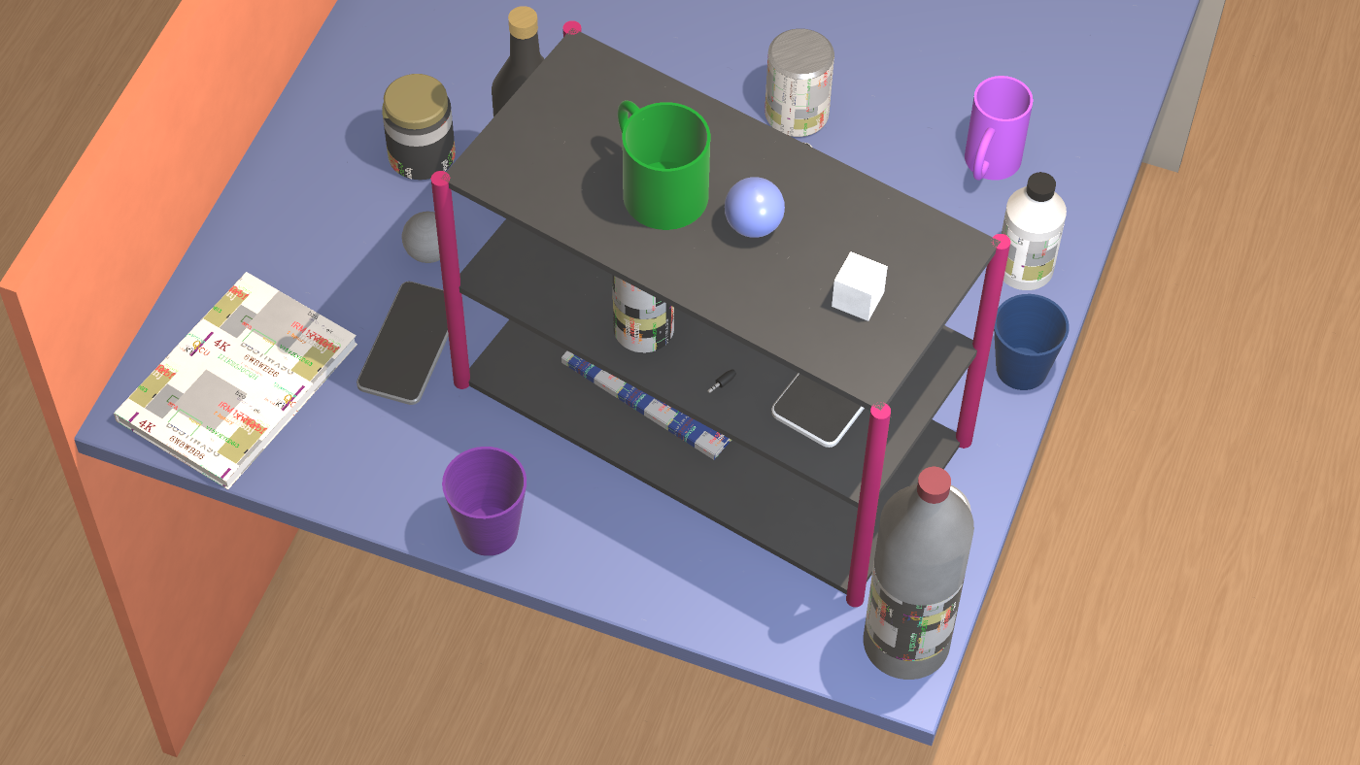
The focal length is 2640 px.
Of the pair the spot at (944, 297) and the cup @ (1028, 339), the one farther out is the cup @ (1028, 339).
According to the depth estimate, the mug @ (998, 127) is 291 centimetres from the camera.
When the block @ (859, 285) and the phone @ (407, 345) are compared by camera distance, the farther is the phone.
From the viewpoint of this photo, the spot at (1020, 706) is 346 centimetres away.
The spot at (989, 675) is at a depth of 349 centimetres.
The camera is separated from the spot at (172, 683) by 331 centimetres.
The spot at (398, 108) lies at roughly 290 centimetres from the camera.
